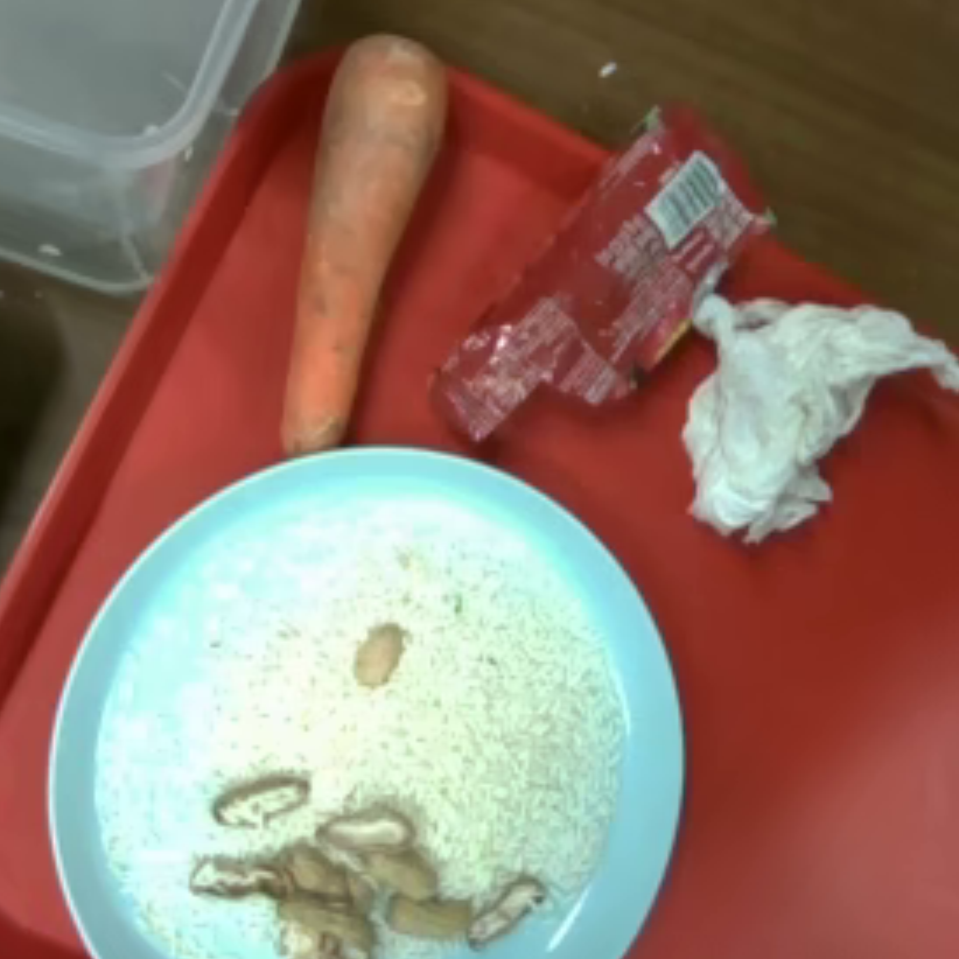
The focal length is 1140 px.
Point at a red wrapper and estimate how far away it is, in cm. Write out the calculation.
Position in the image: (582, 327)
Edges: (547, 248), (668, 348)
Apparent span = sqrt((668 - 547)^2 + (348 - 248)^2) = 157 px
True span: about 5.0 cm
Depth = focal length * true span / apparent span = 1140 * 5.0 / 157 = 36.3 cm
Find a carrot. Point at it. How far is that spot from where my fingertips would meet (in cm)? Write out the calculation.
Where the fingertips would meet: pixel (459, 850), depth: about 9.5 cm
Carrot: pixel (386, 89), depth: about 33.0 cm
Ahead = object depth - fingertip depth = 33.0 - 9.5 = 23.5 cm
Right of the fingertips: about -2.4 cm
Down from the fingertips: about -13.8 cm
Total distance = sqrt(ahead^2 + right^2 + down^2) = sqrt(23.5^2 + (-2.4)^2 + (-13.8)^2) = 27.4 cm
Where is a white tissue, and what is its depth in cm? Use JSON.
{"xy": [806, 355], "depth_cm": 36.6}
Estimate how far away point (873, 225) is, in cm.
41.9
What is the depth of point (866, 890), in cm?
38.3
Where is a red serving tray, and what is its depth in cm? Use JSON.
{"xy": [876, 638], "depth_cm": 39.5}
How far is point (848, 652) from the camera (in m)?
0.392
